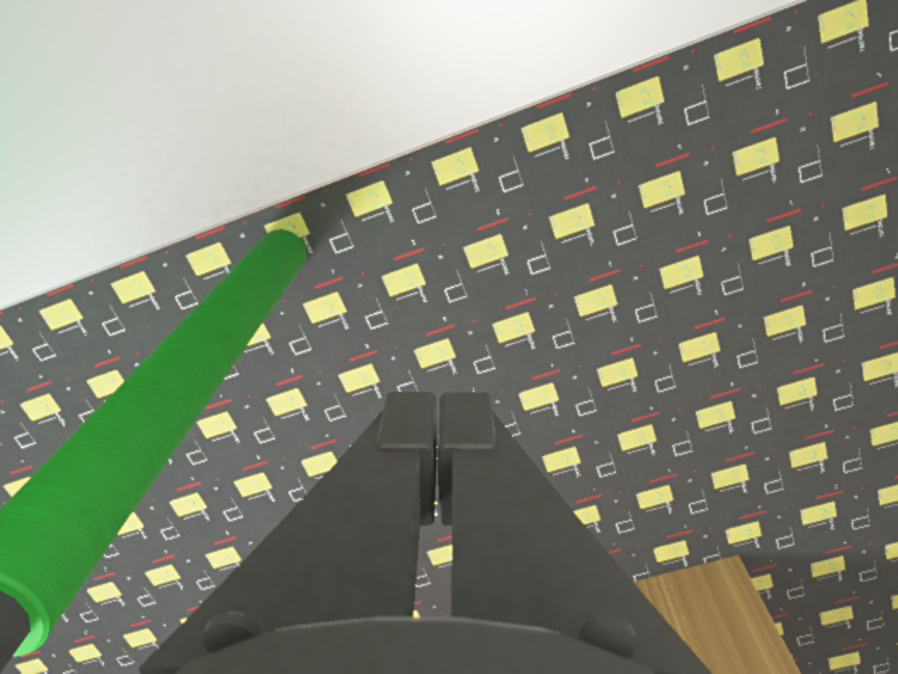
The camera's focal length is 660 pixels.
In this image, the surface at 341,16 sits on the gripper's left.
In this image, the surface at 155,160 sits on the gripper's left.
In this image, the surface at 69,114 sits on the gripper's left.
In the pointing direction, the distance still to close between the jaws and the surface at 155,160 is 0.256 m.
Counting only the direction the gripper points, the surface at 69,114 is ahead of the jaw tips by 0.257 m.
